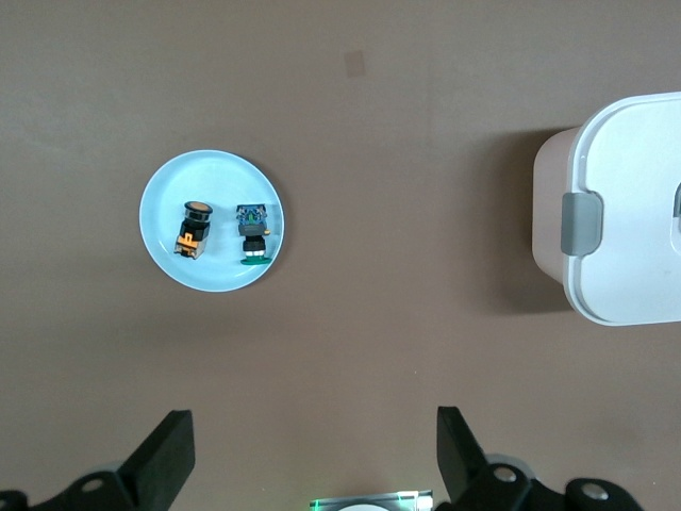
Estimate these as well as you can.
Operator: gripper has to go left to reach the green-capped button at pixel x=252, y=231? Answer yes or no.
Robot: yes
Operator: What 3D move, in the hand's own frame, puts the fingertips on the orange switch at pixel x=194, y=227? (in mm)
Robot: 177 mm to the left, 72 mm up, 357 mm forward
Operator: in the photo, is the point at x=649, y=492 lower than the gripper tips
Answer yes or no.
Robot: yes
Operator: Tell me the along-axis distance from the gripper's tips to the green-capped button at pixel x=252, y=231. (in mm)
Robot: ~367 mm
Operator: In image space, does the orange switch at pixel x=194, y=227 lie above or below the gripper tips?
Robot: above
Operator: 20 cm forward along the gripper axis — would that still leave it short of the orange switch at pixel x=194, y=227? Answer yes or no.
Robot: yes
